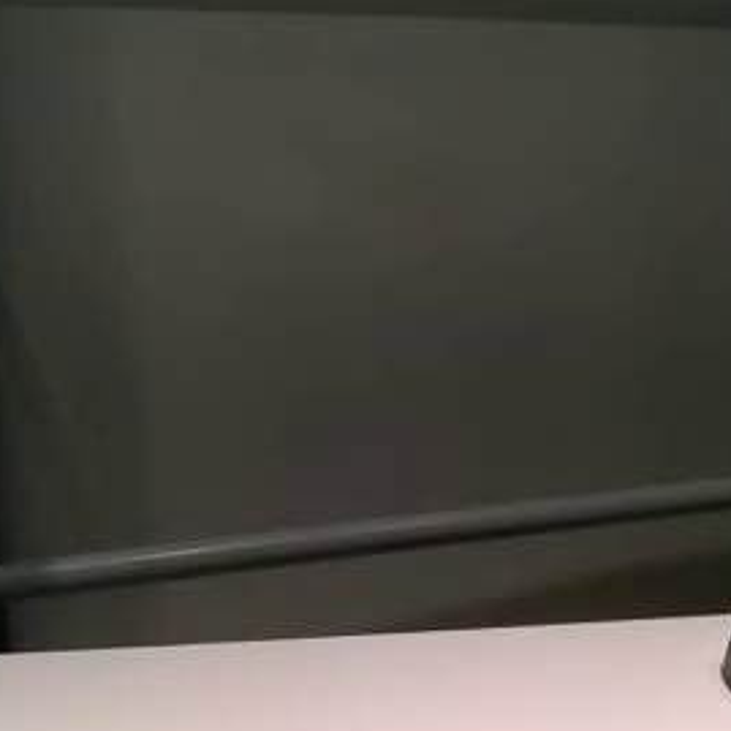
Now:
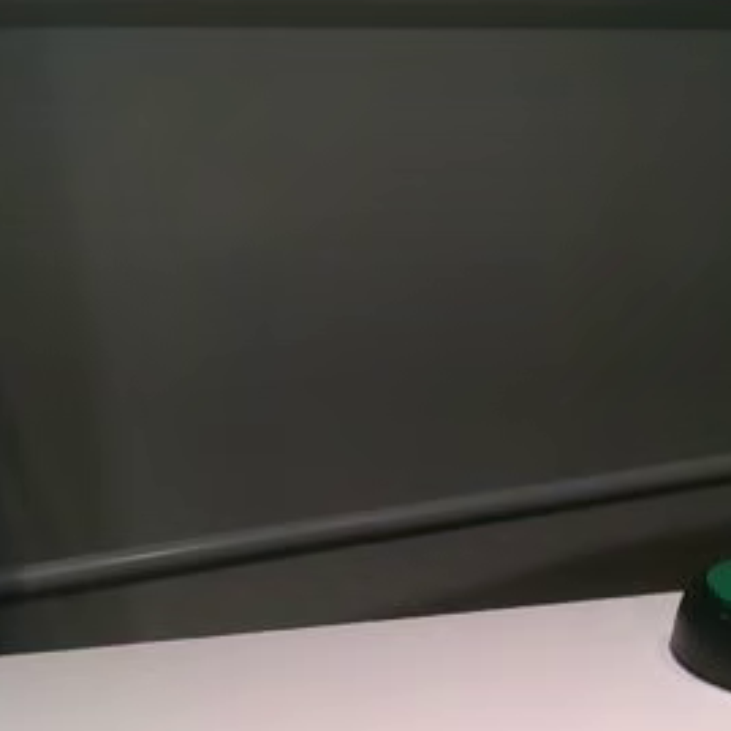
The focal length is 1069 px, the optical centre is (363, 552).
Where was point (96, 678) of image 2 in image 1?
[120, 680]
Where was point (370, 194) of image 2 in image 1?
[421, 191]
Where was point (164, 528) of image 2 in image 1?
[198, 525]
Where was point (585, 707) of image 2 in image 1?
out of view
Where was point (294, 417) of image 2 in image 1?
[334, 417]
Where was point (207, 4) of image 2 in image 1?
out of view
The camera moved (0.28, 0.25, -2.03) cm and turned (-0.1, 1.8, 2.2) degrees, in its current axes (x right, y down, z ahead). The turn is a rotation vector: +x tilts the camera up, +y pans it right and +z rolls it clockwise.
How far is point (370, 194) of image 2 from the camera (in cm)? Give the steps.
Same point in image 1: (421, 191)
Lens distortion: small
Corrected for the turn = (421, 191) rotated by (0.1, -1.8, -2.2) degrees = (373, 188)
Parallax in y = 188 - 194 = -6 px, too small to triangulate
Depth by eye ≈ 87.8 cm
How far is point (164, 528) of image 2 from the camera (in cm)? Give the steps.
Same point in image 1: (198, 525)
Lens distortion: small
Corrected for the turn = (198, 525) rotated by (0.1, -1.8, -2.2) degrees = (162, 530)
Parallax in x = 162 - 164 = -2 px, too small to triangulate
Depth by eye ≈ 91.5 cm
